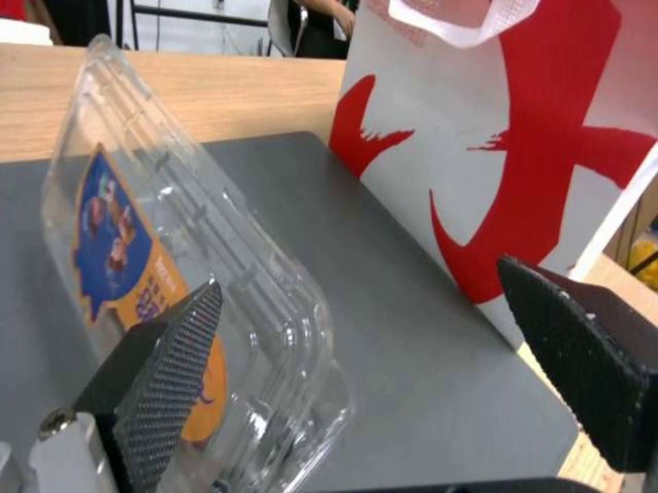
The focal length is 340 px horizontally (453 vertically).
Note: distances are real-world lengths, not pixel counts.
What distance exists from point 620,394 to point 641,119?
20.5 cm

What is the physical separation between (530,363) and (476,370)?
2.52 inches

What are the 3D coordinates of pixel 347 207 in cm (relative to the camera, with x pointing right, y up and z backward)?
(2.3, 3.8, -37.4)

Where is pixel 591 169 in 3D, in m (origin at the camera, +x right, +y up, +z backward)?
(0.183, 0.043, -0.228)

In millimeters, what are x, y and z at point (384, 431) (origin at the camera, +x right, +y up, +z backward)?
(37, -87, -216)

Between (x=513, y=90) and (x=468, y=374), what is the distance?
6.70 inches

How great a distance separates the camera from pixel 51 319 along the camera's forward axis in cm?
19.8

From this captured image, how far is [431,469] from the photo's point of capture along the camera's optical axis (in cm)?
20.9

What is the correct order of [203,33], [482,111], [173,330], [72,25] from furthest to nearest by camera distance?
[203,33] > [72,25] > [482,111] > [173,330]

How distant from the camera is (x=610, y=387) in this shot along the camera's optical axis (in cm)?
7.3

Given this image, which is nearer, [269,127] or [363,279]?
[363,279]

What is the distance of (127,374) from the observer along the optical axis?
77 mm

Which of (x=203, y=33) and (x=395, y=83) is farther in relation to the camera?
(x=203, y=33)

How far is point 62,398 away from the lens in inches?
6.84

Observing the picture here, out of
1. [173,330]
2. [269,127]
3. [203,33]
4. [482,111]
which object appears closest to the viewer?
[173,330]

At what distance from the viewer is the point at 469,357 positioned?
282 mm

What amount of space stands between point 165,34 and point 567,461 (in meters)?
2.81

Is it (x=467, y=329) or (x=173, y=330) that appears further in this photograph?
(x=467, y=329)

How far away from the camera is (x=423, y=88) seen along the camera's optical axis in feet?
1.02

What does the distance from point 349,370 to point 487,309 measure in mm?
164

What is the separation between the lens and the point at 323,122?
50.2 centimetres

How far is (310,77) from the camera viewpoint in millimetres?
598
